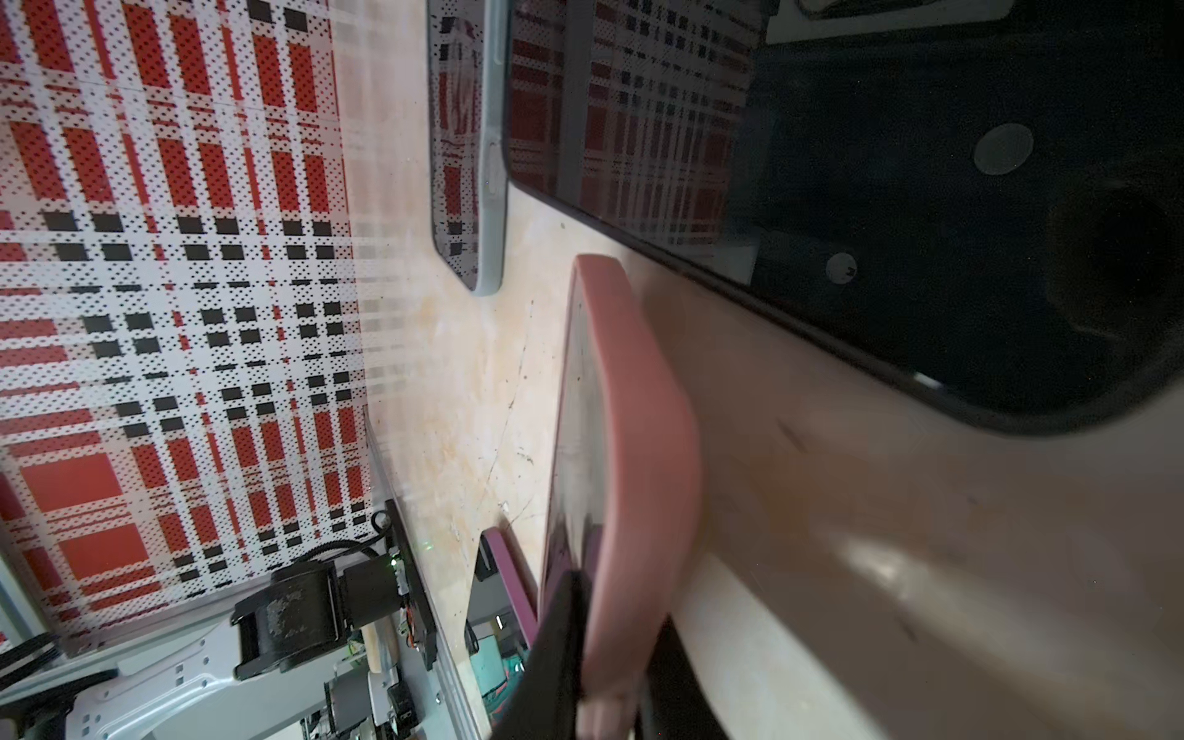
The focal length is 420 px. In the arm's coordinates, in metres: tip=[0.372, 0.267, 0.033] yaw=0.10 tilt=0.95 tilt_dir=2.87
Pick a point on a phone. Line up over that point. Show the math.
Phone: pixel (466, 24)
Going straight down, the gripper lands at: (680, 550)
Gap right in the image ≈ -0.097 m
Gap up in the image ≈ 0.154 m
Image right, in the arm's axes = (cos(yaw), sin(yaw)) = (cos(0.10), sin(0.10)) = (0.995, 0.100)
Image up, in the arm's axes = (-sin(yaw), cos(yaw)) = (-0.100, 0.995)
Move = gap right · image right + gap up · image up = -0.097 · (0.995, 0.100) + 0.154 · (-0.100, 0.995) = (-0.112, 0.144) m
Goal = tip + move = (0.372, 0.267) + (-0.112, 0.144) = (0.260, 0.411) m
Distance to move = √((-0.112)² + 0.144²) = 0.182 m
Already lined up (within 0.02 m)? 0.182 ≥ 0.02, so no
